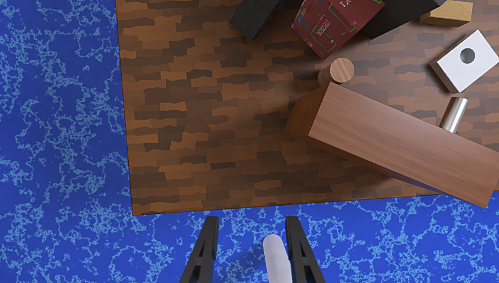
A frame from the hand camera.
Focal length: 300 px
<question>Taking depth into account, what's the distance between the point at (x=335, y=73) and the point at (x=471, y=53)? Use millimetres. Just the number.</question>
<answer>230</answer>
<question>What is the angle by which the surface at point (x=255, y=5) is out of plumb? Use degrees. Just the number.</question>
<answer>56</answer>
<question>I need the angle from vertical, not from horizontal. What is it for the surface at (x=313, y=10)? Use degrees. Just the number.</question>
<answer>0</answer>
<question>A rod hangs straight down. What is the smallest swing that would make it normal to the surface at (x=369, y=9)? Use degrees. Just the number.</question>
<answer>0</answer>
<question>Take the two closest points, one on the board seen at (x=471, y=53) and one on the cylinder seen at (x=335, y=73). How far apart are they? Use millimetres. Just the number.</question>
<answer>141</answer>
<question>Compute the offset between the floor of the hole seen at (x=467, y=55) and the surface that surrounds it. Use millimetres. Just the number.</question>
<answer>15</answer>
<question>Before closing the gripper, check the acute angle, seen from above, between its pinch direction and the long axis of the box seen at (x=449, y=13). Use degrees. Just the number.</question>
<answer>6</answer>
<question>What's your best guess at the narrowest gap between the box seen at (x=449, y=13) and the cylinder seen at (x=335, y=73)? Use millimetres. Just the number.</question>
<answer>145</answer>
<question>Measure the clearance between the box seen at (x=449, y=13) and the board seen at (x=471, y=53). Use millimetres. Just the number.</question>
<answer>18</answer>
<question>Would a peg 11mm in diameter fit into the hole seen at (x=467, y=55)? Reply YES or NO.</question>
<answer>YES.</answer>
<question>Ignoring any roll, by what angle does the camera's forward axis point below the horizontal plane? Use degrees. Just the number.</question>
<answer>87</answer>
